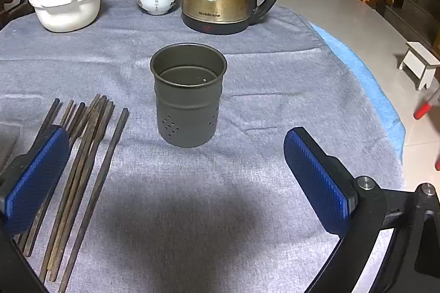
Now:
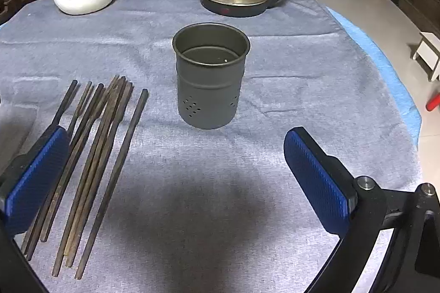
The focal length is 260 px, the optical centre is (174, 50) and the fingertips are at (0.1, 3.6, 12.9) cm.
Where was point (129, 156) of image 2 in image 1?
[109, 174]
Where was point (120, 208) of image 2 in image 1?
[102, 224]
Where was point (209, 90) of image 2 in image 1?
[186, 110]
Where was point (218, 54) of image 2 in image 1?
[197, 73]
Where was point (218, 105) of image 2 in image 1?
[196, 124]
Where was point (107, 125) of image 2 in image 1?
[88, 144]
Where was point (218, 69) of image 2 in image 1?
[195, 90]
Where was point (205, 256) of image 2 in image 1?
[185, 272]
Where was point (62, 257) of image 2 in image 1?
[46, 271]
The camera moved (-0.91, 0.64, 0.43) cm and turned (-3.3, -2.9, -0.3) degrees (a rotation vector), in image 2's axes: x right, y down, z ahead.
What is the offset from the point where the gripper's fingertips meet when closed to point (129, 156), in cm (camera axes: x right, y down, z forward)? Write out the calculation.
Same point in image 1: (109, 174)
Lens distortion: too large to triangulate
Depth ≈ 26.9 cm
Right of the camera ≈ -5.0 cm
Down from the camera ≈ 11.8 cm
Offset = (right, down, depth) − fingertips = (-5.0, 11.8, 26.9) − (0.1, 3.6, 12.9) = (-5.1, 8.2, 14.0) cm
Between the fingers? no
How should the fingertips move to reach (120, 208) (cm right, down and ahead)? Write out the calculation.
Same point in image 1: (102, 224)
Lens distortion: too large to triangulate
Depth ≈ 21.8 cm
Right of the camera ≈ -5.3 cm
Down from the camera ≈ 15.5 cm
Offset = (right, down, depth) − fingertips = (-5.3, 15.5, 21.8) − (0.1, 3.6, 12.9) = (-5.4, 11.9, 8.9) cm
Between the fingers? no
